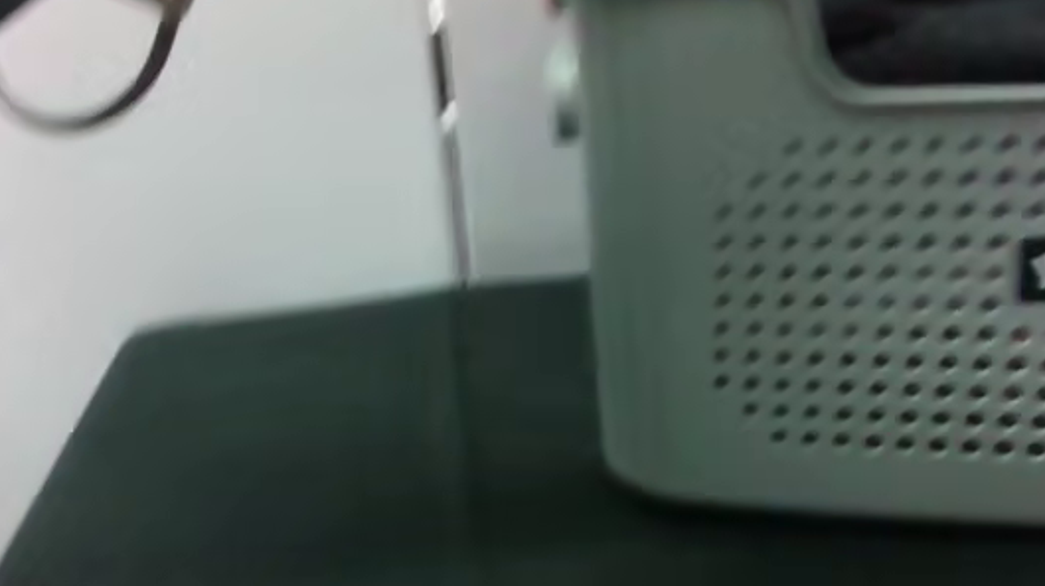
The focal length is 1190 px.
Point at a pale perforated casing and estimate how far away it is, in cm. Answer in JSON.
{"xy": [818, 340], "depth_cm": 39.6}
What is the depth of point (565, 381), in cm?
56.8
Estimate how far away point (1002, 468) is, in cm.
40.4
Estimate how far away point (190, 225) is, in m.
0.690
